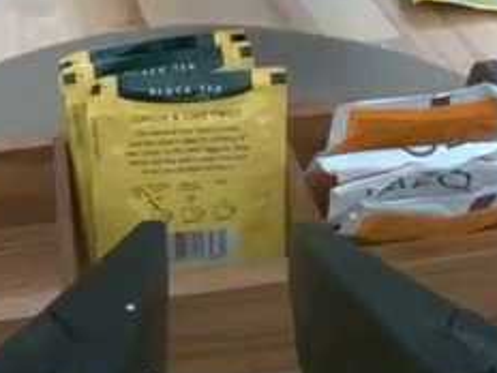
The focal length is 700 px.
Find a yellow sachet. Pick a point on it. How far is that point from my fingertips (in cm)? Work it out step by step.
Where the fingertips would meet: at (237, 251), depth ≈ 10.9 cm
Yellow sachet: at (187, 129), depth ≈ 22.7 cm
Ahead = object depth − fingertip depth = 22.7 − 10.9 = 11.8 cm
Right of the fingertips ≈ -0.5 cm
Down from the fingertips ≈ -2.0 cm
Distance = √(ahead² + right² + down²) = √(11.8² + (-0.5)² + (-2.0)²) = 12.0 cm
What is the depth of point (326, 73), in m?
0.355
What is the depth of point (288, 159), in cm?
23.5
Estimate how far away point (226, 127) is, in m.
0.228
